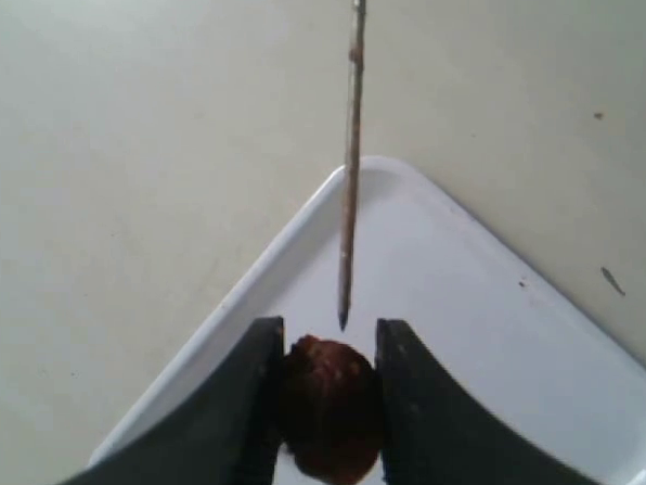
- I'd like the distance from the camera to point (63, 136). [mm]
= 312
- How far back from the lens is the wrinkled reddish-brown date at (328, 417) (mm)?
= 104
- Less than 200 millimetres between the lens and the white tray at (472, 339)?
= No
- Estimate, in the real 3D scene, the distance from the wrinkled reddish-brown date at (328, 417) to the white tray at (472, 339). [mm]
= 153
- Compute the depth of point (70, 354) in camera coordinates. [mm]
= 319
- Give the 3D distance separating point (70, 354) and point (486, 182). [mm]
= 252
